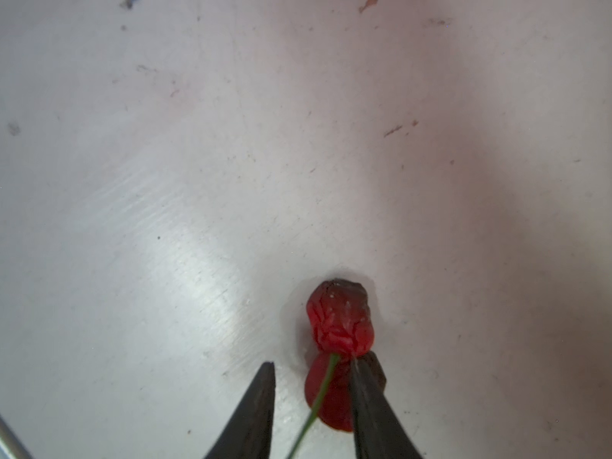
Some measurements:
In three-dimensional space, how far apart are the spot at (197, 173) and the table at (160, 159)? around 0.017 meters
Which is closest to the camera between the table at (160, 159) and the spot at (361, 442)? the spot at (361, 442)
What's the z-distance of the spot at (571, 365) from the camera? around 0.130 meters
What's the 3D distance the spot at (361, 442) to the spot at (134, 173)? around 0.132 meters
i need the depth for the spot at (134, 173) around 0.117 meters
